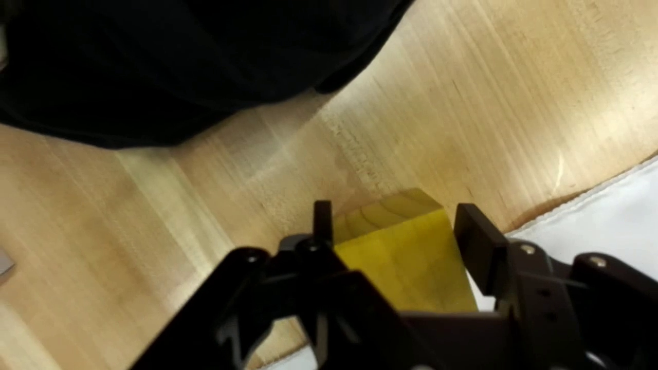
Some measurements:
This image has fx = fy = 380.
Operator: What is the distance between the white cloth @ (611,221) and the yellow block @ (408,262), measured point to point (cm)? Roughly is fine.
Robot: approximately 12 cm
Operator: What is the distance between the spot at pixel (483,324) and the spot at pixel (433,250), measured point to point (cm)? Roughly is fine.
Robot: approximately 6 cm
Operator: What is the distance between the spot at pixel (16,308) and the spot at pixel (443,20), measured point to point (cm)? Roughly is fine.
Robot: approximately 29 cm
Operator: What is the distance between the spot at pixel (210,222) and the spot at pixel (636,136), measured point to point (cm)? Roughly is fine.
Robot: approximately 23 cm
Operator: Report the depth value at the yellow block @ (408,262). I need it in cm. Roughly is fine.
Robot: approximately 15 cm
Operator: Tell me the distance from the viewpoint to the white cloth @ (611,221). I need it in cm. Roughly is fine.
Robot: approximately 20 cm
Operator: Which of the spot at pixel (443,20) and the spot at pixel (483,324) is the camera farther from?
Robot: the spot at pixel (443,20)
